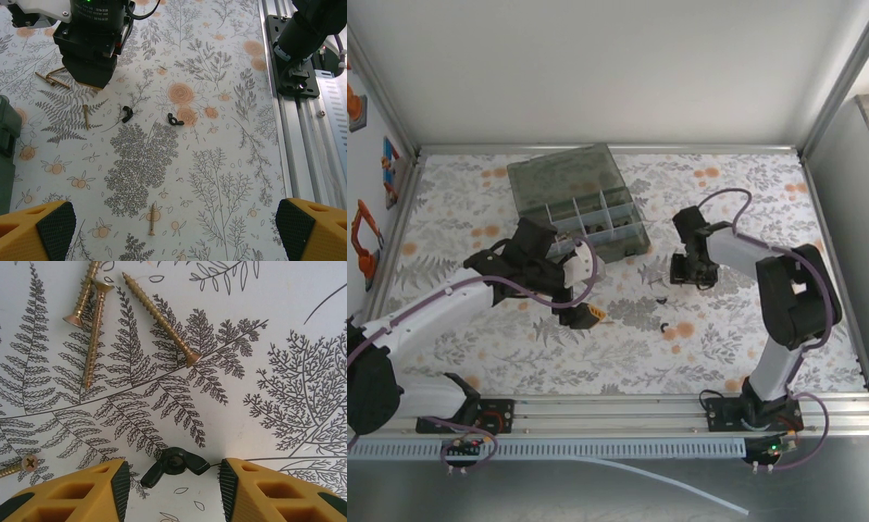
Operator: Compute the depth of the lone screw at (152, 218) in camera coordinates. [mm] Roughly is fine. Tell me briefly.
Robot: The lone screw at (152, 218) appears at a camera distance of 243 mm.
Operator: Align with the lone screw at (152, 218): left or right? Tell me briefly.
Robot: To grasp the lone screw at (152, 218), the jaws have to slide left.
